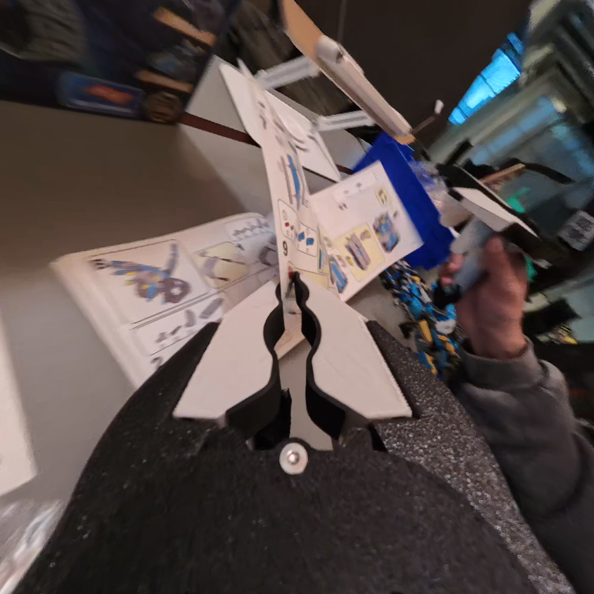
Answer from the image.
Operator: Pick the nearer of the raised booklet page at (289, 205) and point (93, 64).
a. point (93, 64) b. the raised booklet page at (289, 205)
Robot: b
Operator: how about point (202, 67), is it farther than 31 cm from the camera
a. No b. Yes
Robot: a
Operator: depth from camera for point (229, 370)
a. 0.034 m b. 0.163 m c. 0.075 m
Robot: c
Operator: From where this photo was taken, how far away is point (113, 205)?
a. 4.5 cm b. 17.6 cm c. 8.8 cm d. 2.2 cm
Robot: b
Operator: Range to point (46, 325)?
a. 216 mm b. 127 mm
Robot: b
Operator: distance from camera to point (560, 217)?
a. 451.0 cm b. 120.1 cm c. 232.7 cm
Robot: a
